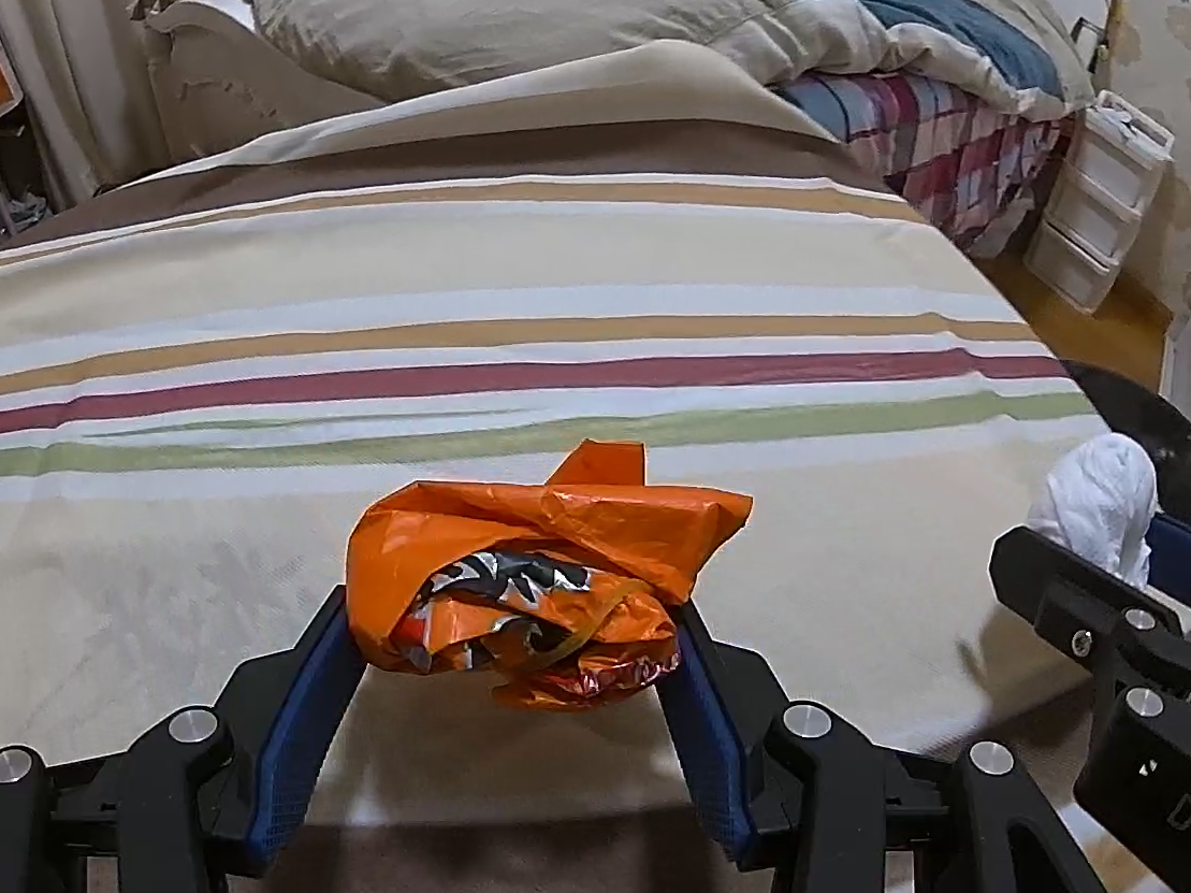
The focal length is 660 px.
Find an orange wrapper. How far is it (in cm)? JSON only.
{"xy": [551, 586], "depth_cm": 9.0}
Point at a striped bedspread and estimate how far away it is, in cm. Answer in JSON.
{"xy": [39, 493], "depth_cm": 16.2}
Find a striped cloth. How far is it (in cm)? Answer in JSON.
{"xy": [939, 144], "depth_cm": 61.7}
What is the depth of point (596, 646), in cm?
8.9
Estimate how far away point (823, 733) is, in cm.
6.9
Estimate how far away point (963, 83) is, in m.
0.559
